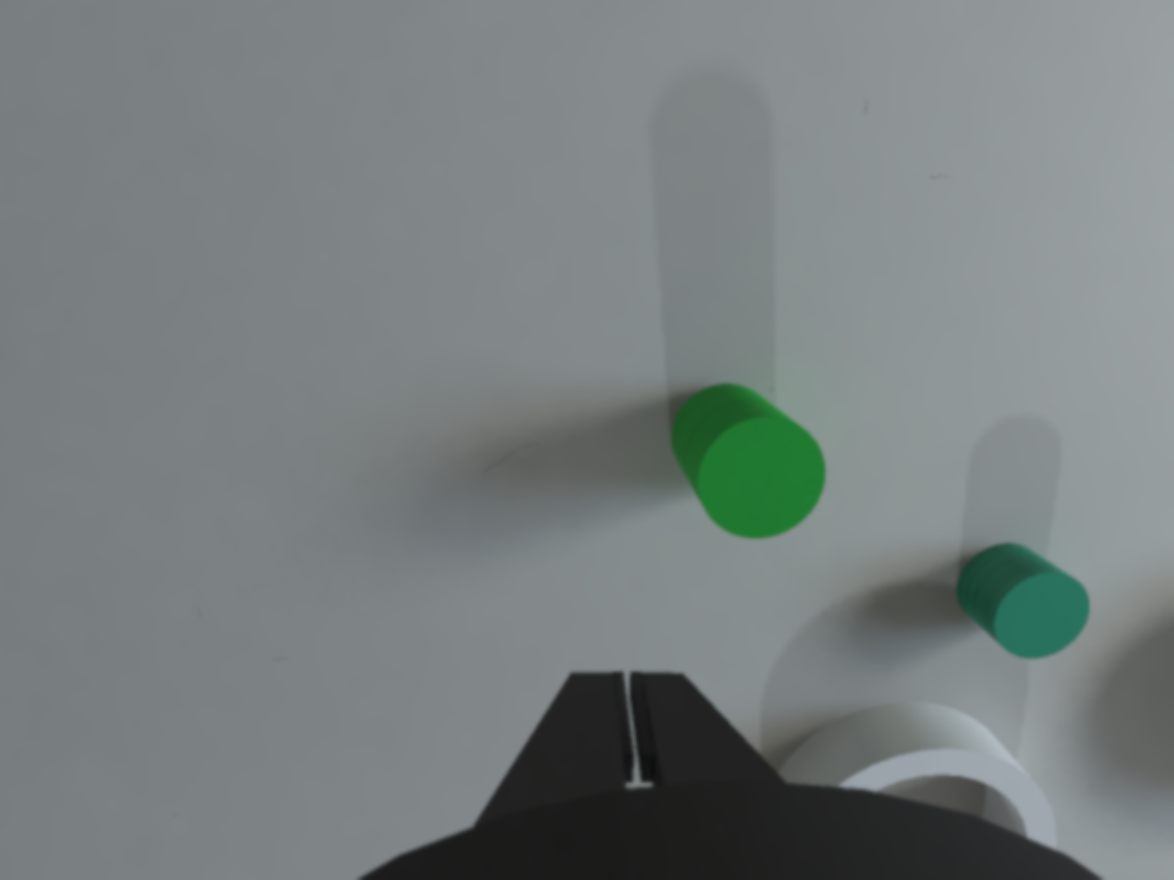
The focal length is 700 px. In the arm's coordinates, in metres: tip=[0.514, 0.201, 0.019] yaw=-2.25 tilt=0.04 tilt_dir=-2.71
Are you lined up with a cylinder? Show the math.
Cylinder: at (747, 461)
Spot straight below the gripper: (585, 454)
Gap right in the picture: about 0.039 m
Gap up in the picture: about 0.011 m
Picture right, in the arm's axes = (cos(yaw), sin(yaw)) = (cos(-2.25), sin(-2.25)) = (-0.628, -0.778)
Picture up, in the arm's axes = (-sin(yaw), cos(yaw)) = (0.778, -0.628)
Move = gap right * picture right + gap up * picture up = 0.039 * (-0.628, -0.778) + 0.011 * (0.778, -0.628) = (-0.016, -0.037) m
Goal = tip + move = (0.514, 0.201) + (-0.016, -0.037) = (0.498, 0.164) m
Length of the move = sqrt((-0.016)^2 + (-0.037)^2) = 0.040 m
Lined up (within 0.02 m)? 0.040 >= 0.02, so no
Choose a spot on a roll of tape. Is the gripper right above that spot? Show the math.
Roll of tape: at (923, 748)
Spot straight below the gripper: (585, 454)
Gap right in the picture: about 0.112 m
Gap up in the picture: about -0.094 m
Picture right, in the arm's axes = (cos(yaw), sin(yaw)) = (cos(-2.25), sin(-2.25)) = (-0.628, -0.778)
Picture up, in the arm's axes = (-sin(yaw), cos(yaw)) = (0.778, -0.628)
Move = gap right * picture right + gap up * picture up = 0.112 * (-0.628, -0.778) + (-0.094) * (0.778, -0.628) = (-0.143, -0.028) m
Goal = tip + move = (0.514, 0.201) + (-0.143, -0.028) = (0.371, 0.173) m
Length of the move = sqrt((-0.143)^2 + (-0.028)^2) = 0.146 m
Lined up (within 0.02 m)? 0.146 >= 0.02, so no
